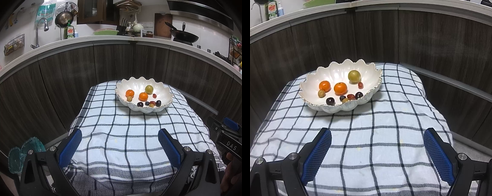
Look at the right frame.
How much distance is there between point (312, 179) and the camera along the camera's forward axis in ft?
0.228

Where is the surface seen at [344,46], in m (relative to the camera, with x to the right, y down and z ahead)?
(-0.196, -0.362, 0.879)

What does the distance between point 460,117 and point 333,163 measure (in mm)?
688

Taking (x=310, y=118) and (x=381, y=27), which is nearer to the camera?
(x=310, y=118)

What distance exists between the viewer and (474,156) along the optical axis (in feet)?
1.922

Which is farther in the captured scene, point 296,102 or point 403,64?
point 403,64

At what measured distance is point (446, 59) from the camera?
0.536 m

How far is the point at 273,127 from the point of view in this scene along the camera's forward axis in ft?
1.114

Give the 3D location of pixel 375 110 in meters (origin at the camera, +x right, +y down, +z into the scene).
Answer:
(0.012, 0.038, 0.382)

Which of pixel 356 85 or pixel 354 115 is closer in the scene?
pixel 354 115

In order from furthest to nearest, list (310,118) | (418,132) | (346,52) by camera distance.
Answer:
(346,52)
(310,118)
(418,132)

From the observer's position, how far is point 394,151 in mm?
268

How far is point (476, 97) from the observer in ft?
1.629

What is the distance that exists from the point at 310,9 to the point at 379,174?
813 mm

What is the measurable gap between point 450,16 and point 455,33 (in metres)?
0.080

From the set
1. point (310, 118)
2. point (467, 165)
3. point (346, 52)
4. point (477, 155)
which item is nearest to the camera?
point (467, 165)

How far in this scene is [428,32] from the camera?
52.9cm

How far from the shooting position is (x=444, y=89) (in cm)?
62.3

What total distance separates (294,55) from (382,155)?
0.705 m

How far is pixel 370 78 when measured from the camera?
1.577ft

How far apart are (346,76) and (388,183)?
0.420m

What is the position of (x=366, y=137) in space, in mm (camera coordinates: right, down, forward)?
(-10, 96, 308)

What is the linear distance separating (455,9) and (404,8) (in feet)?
0.839
